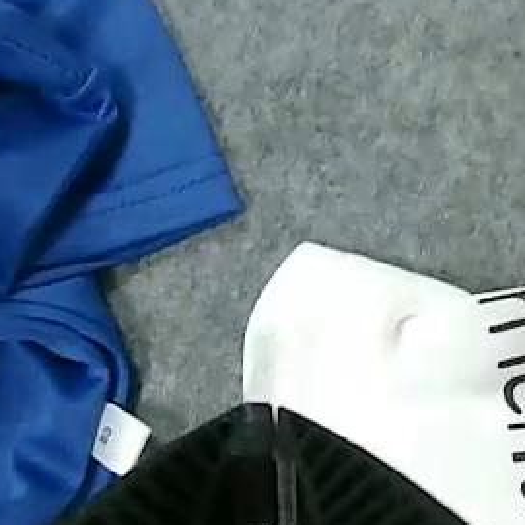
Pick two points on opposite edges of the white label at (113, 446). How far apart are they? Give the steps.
Real size ≈ 1.4 cm
Edge pixels: (105, 465), (130, 414)
Size in the image = √((130 − 105)² + (465 − 414)²) = 57 px
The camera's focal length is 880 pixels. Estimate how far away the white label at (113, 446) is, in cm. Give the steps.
Depth = focal length × real size ÷ size in the image = 880 × 1.4 ÷ 57 = 21.6 cm
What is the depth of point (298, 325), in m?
0.20
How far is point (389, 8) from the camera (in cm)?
23.3
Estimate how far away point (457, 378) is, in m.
0.20
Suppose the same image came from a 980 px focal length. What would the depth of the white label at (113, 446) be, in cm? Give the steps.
Depth = focal length × real size ÷ size in the image = 980 × 1.4 ÷ 57 = 24.1 cm
